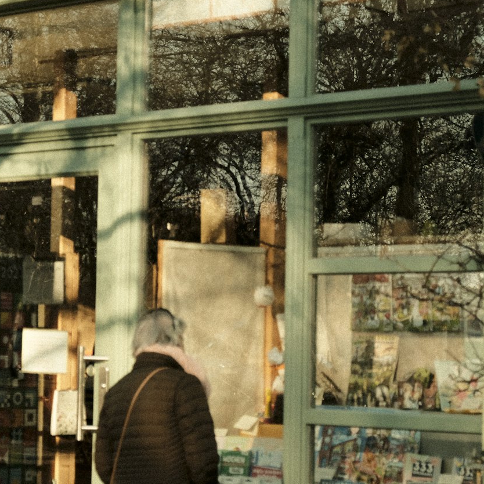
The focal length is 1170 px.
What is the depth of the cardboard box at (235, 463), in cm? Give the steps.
Opposite edges: (219, 463), (250, 463)
Actual size: about 16.8 cm
Apparent size = 250 - 219 = 31 px
Depth = focal length * actual size / apparent size = 1170 * 16.8 / 31 = 634.1 cm
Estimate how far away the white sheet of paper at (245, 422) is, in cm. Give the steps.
Opposite edges: (235, 422), (257, 422)
Actual size: about 12.1 cm
Apparent size = 257 - 235 = 22 px
Depth = focal length * actual size / apparent size = 1170 * 12.1 / 22 = 643.5 cm
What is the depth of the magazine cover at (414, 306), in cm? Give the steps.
Opposite edges: (411, 273), (411, 330)
Actual size: about 27.8 cm
Apparent size = 330 - 273 = 57 px
Depth = focal length * actual size / apparent size = 1170 * 27.8 / 57 = 570.6 cm
